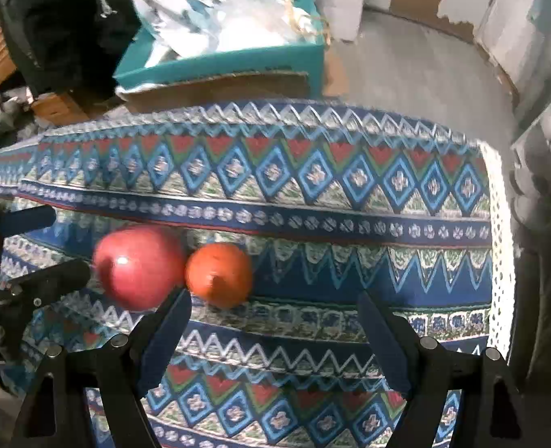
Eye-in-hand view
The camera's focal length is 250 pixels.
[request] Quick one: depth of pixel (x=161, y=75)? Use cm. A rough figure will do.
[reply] 32
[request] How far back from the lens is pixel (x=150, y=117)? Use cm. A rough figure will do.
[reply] 22
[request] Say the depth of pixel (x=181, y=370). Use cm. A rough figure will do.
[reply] 17
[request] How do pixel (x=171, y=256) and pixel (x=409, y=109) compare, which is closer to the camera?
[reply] pixel (x=171, y=256)
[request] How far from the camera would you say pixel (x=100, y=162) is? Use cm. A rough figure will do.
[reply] 23
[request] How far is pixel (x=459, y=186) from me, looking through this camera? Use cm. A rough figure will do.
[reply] 18
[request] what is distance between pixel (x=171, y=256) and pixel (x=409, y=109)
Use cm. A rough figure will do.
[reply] 85
